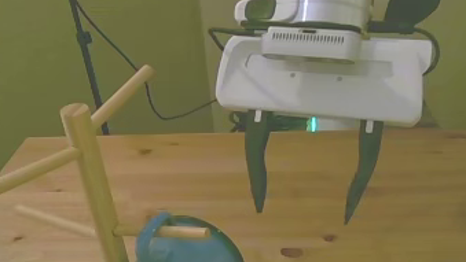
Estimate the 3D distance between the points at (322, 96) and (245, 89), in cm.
7.6
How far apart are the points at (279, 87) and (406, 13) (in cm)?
18.2
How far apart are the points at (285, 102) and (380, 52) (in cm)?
9.9
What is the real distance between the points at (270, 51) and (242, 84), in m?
0.042
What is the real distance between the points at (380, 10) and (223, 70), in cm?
19.6
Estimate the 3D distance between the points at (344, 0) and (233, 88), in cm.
13.3
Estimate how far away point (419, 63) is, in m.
0.487
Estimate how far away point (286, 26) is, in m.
0.522
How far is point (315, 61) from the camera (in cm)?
51.3
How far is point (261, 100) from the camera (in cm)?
52.3
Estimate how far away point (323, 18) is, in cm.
48.5
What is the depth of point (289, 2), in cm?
49.8
